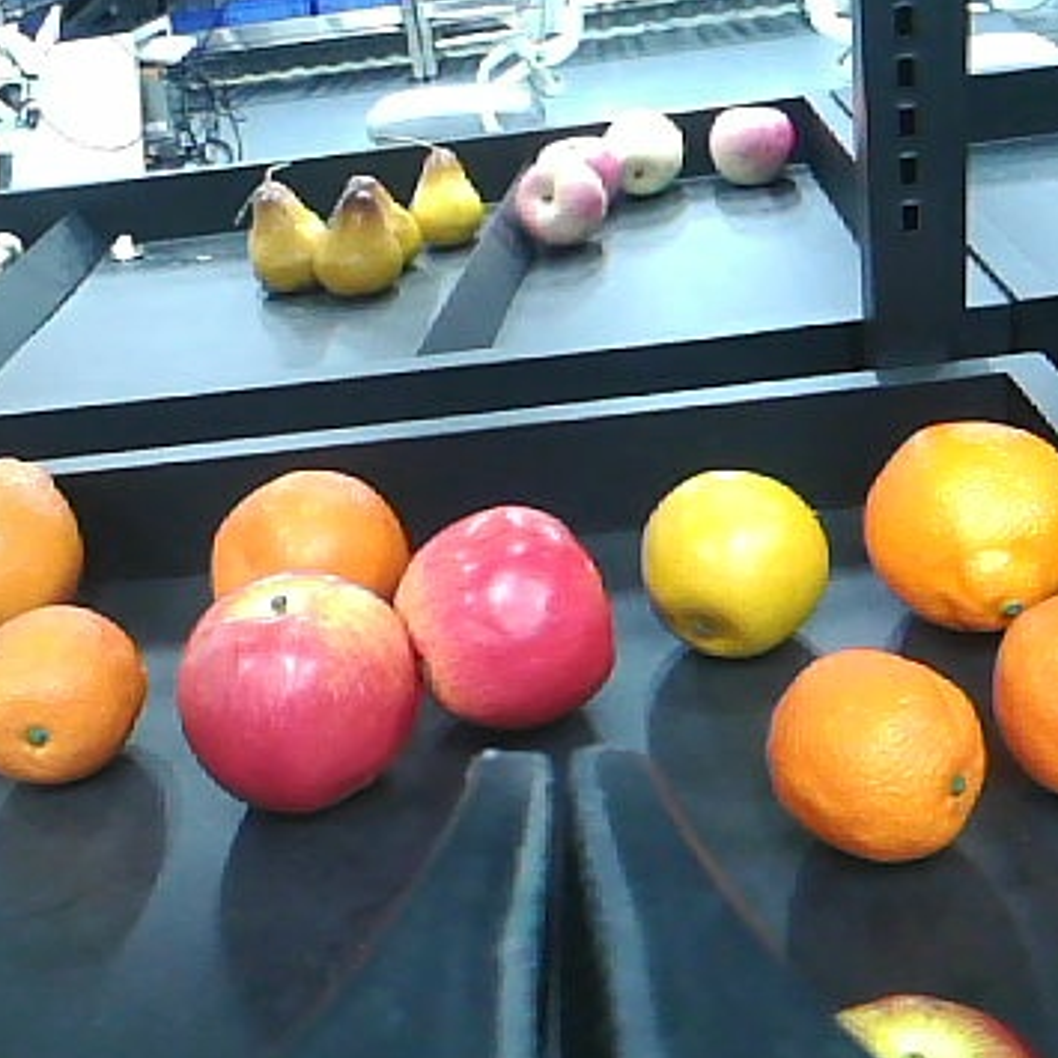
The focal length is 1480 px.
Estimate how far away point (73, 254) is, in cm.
147.5
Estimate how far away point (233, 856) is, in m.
0.583
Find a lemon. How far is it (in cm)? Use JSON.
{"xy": [737, 552], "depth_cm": 63.1}
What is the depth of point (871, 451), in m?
0.782
